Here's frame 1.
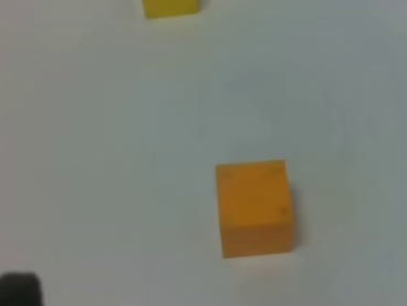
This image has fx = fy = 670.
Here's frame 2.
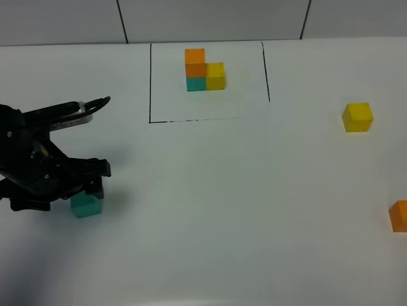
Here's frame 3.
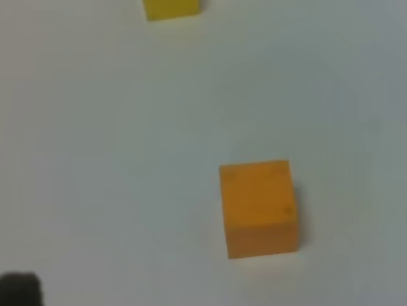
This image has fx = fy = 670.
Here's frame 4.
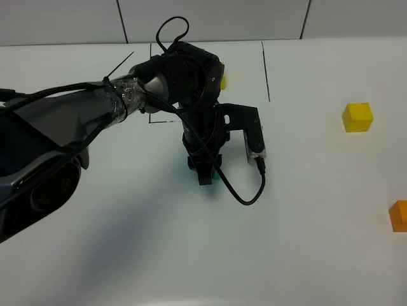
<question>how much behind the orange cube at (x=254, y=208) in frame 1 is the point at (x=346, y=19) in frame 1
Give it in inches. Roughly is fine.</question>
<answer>5 inches.</answer>
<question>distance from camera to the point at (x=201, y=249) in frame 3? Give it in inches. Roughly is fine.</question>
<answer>15 inches.</answer>
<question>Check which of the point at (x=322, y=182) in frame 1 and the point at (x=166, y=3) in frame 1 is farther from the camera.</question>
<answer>The point at (x=166, y=3) in frame 1.</answer>
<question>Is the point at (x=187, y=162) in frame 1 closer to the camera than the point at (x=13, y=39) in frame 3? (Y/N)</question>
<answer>Y.</answer>
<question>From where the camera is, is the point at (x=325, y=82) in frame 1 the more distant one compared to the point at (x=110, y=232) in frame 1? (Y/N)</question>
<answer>Y.</answer>
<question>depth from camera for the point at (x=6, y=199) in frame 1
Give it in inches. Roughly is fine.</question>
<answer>16 inches.</answer>
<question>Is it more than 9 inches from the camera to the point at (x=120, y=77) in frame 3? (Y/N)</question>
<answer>Y.</answer>
